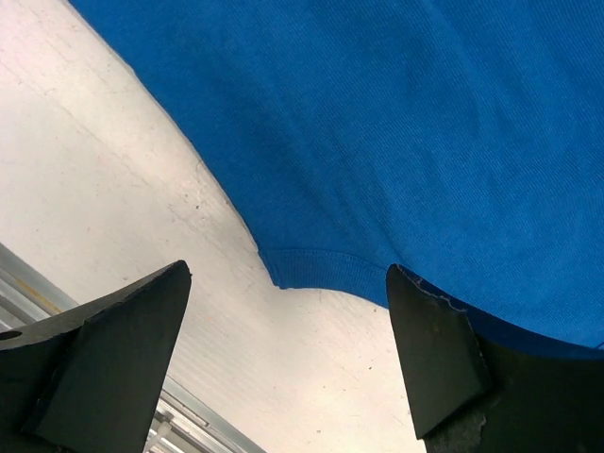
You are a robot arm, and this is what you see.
Is the point at (98, 395) further away from the camera than the point at (216, 57)? Write 1 for yes and 0 for no.
0
please estimate depth for the point at (167, 41)
0.190 m
How far would I have to move to get from the point at (294, 88) to the point at (133, 413) in a straight line?
0.164 m
Along the viewing direction, how far away is the point at (133, 413)?
0.102 m
Is the point at (294, 88) nearer the camera than the point at (25, 279), or is it the reverse?
the point at (294, 88)
Need depth of the point at (119, 125) from the camera.
0.206 m
Taking depth into account, what's the distance between the point at (25, 279) and the point at (216, 57)?
0.186 m
Calculate the distance from the point at (167, 41) to the point at (119, 125).
0.054 m
